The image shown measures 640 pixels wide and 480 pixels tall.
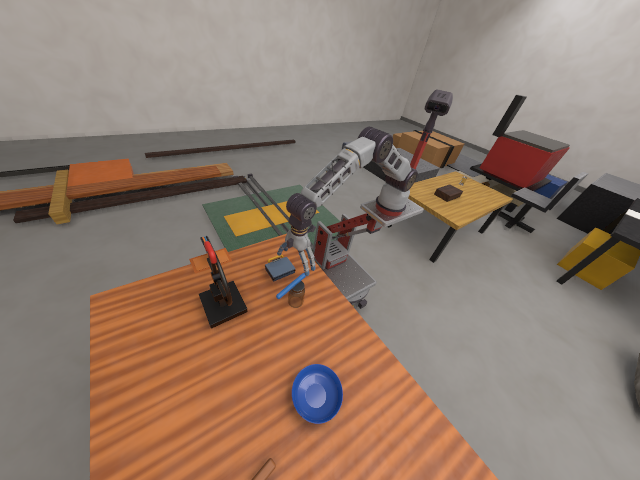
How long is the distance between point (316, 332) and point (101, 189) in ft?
10.11

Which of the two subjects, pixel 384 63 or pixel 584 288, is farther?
pixel 384 63

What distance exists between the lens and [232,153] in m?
4.10

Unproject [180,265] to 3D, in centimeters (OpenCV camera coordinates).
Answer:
(-129.6, 23.7, 215.3)

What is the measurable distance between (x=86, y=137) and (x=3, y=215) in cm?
218.7

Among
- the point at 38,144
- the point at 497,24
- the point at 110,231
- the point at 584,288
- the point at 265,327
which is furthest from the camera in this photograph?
the point at 497,24

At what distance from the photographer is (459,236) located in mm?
3112

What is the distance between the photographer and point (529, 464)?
140.1cm

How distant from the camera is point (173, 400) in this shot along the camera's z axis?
0.78 metres

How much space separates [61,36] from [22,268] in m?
3.38

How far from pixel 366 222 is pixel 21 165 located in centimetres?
451.2

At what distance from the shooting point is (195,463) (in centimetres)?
67.9

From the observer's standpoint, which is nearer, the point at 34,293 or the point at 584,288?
the point at 34,293

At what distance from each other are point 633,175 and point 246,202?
7.04 m

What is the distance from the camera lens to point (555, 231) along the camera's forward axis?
355.7 centimetres

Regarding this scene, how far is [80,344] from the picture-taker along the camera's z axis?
1561 millimetres

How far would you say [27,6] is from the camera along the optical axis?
2.87m

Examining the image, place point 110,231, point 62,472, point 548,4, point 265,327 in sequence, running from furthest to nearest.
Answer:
point 548,4
point 110,231
point 62,472
point 265,327

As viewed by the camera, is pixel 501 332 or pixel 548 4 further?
pixel 548 4

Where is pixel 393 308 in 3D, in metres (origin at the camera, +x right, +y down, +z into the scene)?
(0.669, 0.624, 2.111)

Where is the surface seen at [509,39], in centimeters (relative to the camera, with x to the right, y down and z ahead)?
(424.2, -448.8, 518.8)

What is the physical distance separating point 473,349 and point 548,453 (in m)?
0.65

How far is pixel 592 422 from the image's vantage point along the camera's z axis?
162.1cm
